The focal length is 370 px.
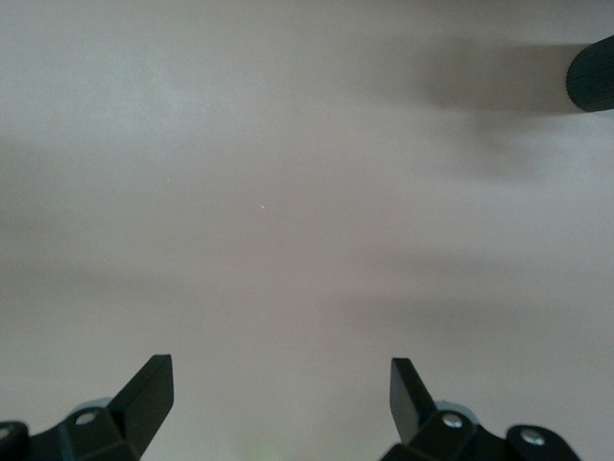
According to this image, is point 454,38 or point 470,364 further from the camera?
point 470,364

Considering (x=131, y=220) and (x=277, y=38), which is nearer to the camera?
(x=277, y=38)

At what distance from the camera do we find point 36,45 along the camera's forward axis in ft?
1.73

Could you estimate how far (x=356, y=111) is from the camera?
0.55 metres

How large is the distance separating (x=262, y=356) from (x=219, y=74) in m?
0.45

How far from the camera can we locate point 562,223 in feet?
1.88

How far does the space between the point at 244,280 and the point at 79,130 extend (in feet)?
1.10

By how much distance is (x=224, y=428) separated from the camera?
0.65 m

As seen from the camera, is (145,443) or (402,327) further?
(402,327)

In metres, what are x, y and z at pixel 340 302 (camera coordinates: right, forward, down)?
(0.050, 0.602, 0.113)

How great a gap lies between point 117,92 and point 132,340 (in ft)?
1.29

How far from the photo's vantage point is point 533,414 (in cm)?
63.7

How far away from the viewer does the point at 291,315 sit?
60.7 cm

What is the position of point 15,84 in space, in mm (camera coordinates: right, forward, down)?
(-430, 539, -215)

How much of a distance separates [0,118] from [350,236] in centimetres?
55.5

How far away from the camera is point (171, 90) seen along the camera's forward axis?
1.771 ft

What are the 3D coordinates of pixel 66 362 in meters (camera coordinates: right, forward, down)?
(-0.414, 0.627, 0.222)

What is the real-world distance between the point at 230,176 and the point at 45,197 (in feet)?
0.96

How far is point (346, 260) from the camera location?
23.18 inches

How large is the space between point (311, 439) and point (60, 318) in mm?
474

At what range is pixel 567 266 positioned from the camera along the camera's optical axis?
58.7cm

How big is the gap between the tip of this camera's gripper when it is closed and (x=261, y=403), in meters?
0.54

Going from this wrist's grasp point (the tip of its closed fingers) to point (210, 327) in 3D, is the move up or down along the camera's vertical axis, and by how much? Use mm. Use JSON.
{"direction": "down", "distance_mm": 99}

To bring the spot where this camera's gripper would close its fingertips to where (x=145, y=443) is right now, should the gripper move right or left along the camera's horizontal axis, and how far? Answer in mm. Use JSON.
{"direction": "left", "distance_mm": 44}

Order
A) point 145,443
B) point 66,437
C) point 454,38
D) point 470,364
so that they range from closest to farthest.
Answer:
point 66,437, point 145,443, point 454,38, point 470,364

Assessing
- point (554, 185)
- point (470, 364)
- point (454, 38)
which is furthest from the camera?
point (470, 364)

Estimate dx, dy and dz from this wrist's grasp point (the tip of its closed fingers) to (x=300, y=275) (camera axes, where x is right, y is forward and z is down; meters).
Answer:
(-0.003, 0.430, 0.009)
